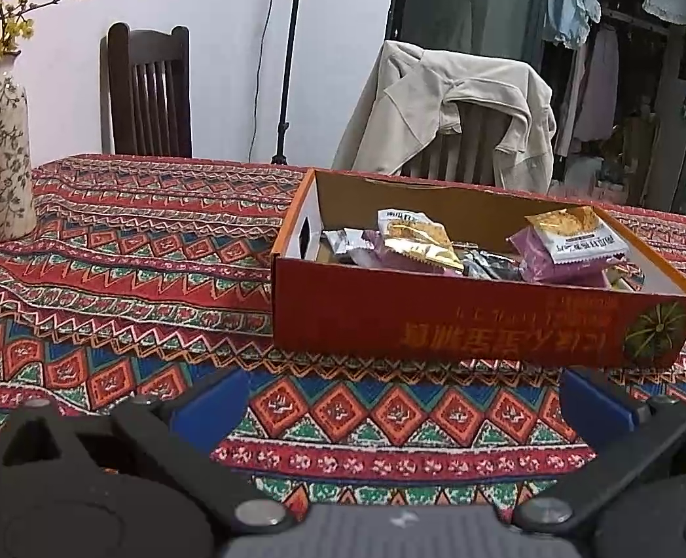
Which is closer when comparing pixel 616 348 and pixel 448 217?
pixel 616 348

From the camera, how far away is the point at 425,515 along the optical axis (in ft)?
0.201

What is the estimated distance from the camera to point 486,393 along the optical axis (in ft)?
1.018

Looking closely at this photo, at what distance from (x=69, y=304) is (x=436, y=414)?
29.2 centimetres

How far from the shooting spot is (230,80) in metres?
1.557

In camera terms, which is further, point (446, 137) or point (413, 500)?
point (446, 137)

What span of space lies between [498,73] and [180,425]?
1.325 m

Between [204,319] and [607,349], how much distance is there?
1.000 ft

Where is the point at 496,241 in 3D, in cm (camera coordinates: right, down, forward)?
(17.1, -4.1, 52.8)

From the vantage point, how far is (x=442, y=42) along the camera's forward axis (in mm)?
1976

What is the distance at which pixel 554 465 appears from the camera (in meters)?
0.251

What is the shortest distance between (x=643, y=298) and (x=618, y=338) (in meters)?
0.037

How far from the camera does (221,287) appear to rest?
1.345ft

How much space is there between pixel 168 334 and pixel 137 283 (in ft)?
0.279

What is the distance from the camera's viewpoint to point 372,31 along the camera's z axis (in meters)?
1.809

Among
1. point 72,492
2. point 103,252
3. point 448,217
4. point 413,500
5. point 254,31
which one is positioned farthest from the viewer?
point 254,31

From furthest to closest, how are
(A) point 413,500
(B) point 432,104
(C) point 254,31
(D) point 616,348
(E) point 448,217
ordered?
(C) point 254,31 → (B) point 432,104 → (E) point 448,217 → (D) point 616,348 → (A) point 413,500

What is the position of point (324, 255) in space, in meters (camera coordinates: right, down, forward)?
(-0.018, -0.023, 0.486)

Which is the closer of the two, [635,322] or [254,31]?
[635,322]

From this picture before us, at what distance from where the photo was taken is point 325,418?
280 mm

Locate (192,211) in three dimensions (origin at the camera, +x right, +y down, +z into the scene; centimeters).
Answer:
(-17.9, -7.7, 56.0)

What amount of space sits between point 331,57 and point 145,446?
1.954 m

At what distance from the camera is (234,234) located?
1.661 feet
